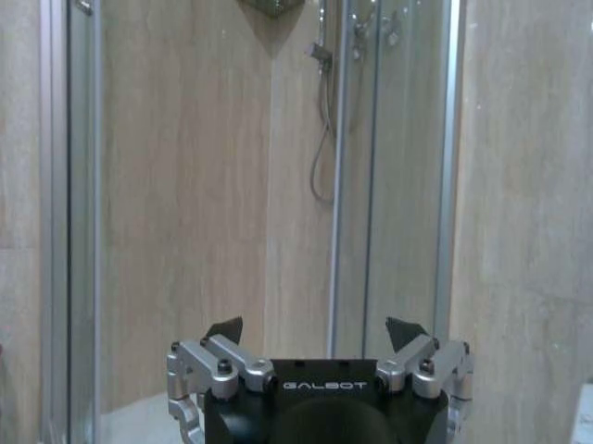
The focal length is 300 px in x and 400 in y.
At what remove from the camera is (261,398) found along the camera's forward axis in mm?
129

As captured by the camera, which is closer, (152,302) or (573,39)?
(573,39)

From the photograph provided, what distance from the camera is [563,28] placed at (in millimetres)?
695

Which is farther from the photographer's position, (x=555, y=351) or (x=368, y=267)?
(x=555, y=351)

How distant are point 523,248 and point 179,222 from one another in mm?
1144

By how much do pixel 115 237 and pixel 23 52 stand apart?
474 millimetres

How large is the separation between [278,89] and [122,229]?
81.6cm

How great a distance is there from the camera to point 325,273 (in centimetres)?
120.7

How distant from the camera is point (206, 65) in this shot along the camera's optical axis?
4.103 ft

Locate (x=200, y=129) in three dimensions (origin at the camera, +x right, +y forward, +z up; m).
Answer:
(-0.410, 1.250, 0.302)

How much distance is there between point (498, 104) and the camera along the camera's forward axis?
787mm

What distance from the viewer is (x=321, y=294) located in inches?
48.13

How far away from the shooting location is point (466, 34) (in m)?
0.837

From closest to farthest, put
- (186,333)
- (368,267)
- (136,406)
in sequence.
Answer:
(368,267) → (136,406) → (186,333)

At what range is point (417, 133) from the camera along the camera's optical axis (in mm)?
952

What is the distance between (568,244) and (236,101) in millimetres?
1211

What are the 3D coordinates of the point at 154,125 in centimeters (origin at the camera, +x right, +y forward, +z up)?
(-54.5, 112.7, 28.6)

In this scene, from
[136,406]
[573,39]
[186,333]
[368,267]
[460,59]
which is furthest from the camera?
[186,333]

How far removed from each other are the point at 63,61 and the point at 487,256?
1266 millimetres

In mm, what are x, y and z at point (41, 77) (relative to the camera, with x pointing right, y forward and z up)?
(-777, 901, 338)

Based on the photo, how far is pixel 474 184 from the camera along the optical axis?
82.9 cm

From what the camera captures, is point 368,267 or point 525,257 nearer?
point 368,267

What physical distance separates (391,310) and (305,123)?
68.5 centimetres
